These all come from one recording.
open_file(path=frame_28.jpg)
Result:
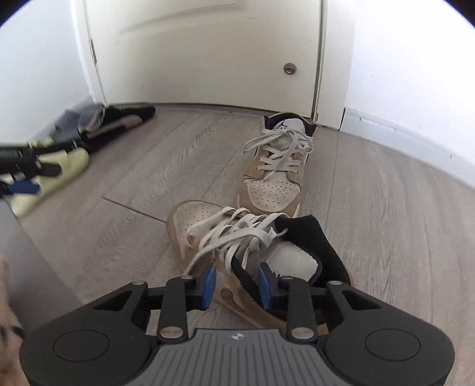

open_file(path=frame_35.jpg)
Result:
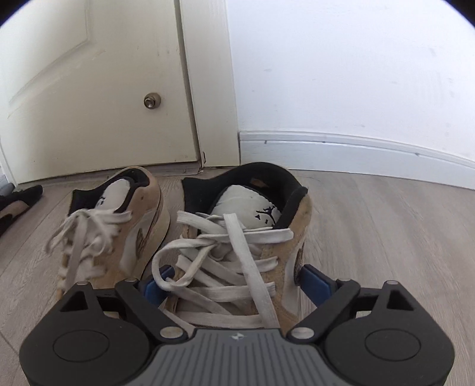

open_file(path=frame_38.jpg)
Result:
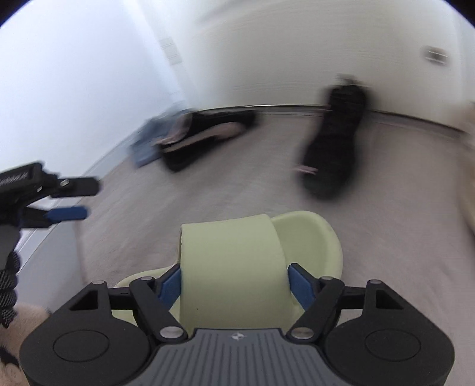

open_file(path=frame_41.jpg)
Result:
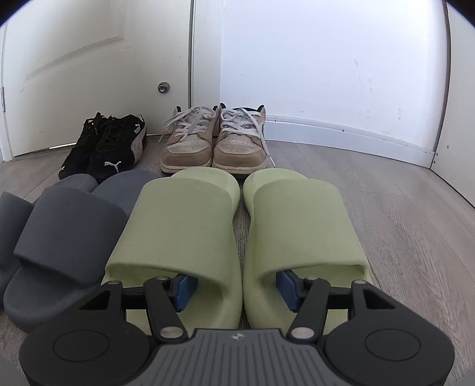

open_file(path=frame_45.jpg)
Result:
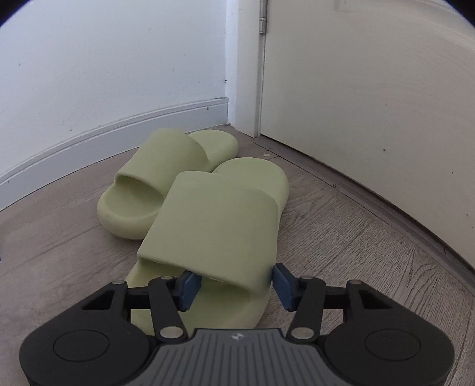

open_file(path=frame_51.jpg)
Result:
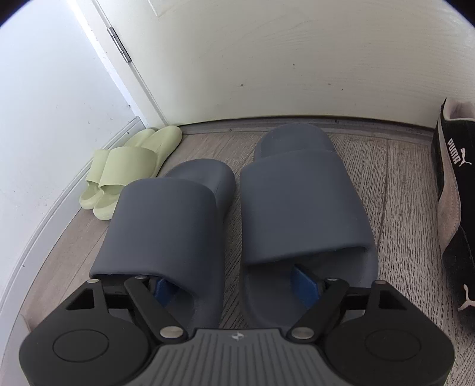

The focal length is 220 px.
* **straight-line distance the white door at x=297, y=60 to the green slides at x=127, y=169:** 32.1 cm
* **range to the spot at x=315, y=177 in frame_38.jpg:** 24.7 cm
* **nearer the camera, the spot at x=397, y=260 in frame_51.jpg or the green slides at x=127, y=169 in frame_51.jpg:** the spot at x=397, y=260 in frame_51.jpg
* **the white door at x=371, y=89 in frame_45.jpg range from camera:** 21.8 cm
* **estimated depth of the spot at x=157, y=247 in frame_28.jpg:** 29.2 cm
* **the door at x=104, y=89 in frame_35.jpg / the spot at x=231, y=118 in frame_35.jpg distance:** 25.6 cm
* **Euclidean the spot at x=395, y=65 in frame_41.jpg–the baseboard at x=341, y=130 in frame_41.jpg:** 29.5 cm
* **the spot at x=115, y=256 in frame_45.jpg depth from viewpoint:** 19.7 cm
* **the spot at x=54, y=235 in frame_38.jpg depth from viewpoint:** 49.2 cm
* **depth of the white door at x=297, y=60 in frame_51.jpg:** 24.2 cm
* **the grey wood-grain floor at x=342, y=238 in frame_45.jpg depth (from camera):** 22.6 cm
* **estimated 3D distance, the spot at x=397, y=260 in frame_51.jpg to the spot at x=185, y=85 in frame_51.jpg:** 43.7 cm
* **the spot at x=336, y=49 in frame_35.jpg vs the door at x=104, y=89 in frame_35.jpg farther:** the door at x=104, y=89 in frame_35.jpg
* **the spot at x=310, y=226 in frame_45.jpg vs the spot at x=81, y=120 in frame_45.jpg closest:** the spot at x=310, y=226 in frame_45.jpg
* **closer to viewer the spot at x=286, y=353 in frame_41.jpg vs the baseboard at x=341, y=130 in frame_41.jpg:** the spot at x=286, y=353 in frame_41.jpg
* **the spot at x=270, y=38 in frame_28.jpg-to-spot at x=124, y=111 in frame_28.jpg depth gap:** 11.7 cm
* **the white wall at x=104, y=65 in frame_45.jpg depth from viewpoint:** 27.2 cm
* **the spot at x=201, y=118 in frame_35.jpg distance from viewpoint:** 33.1 cm
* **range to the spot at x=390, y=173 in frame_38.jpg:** 23.8 cm
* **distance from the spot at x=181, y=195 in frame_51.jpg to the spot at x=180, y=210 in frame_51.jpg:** 1.1 cm
